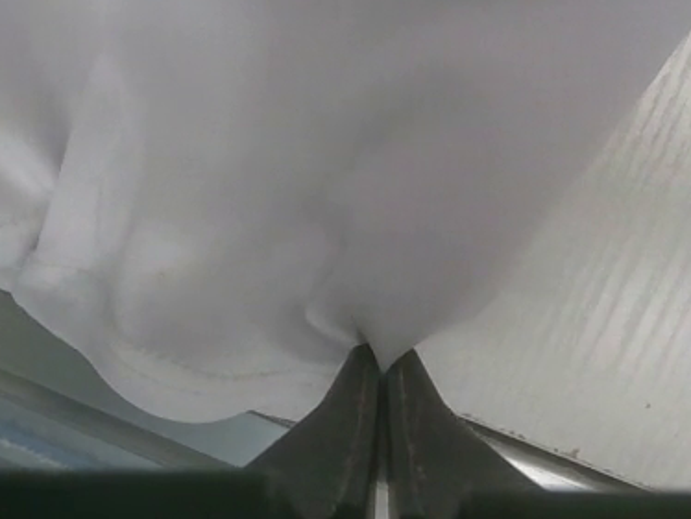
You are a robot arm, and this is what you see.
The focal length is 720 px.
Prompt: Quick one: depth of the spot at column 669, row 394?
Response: About 7 inches from the camera.

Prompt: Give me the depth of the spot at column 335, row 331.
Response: It's 7 inches away.

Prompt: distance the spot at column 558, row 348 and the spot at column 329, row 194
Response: I get 3 inches.

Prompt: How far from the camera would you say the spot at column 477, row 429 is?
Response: Maybe 7 inches.

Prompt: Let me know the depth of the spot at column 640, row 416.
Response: Its depth is about 7 inches.

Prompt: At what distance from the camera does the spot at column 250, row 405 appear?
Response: It's 7 inches away.

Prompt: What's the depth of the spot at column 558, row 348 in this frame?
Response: About 7 inches.

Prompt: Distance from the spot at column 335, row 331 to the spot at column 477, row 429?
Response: ~2 inches

